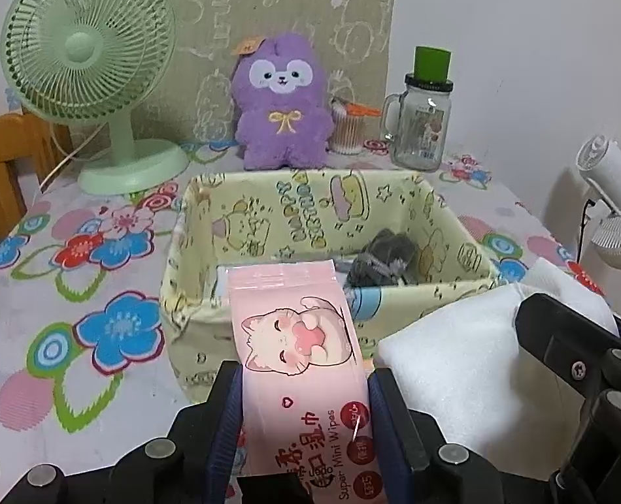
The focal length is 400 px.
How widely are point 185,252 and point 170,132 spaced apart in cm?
47.9

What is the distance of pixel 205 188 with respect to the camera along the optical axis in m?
0.311

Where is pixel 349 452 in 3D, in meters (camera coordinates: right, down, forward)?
(0.011, 0.056, 0.102)

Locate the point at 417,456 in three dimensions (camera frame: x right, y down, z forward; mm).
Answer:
(22, 41, 72)

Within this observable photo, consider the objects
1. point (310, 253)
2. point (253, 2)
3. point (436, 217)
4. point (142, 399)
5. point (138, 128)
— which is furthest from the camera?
point (138, 128)

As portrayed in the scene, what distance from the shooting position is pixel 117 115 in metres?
0.441

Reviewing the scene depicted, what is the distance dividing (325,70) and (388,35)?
0.407 ft

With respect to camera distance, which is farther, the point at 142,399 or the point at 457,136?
the point at 457,136

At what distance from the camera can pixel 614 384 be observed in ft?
0.226

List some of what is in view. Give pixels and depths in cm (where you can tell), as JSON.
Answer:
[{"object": "white folded cloth", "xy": [455, 369], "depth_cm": 11.1}, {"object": "fabric box", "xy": [194, 298]}]

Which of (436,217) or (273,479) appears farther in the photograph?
(436,217)

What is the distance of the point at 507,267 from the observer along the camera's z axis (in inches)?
15.61

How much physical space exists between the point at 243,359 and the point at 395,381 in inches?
1.79

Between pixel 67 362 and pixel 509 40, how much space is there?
820 mm

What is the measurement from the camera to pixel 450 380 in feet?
0.360

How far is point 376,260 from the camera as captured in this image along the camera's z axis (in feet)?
1.015

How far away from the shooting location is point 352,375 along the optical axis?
117 millimetres

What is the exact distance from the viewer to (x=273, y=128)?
0.531 m
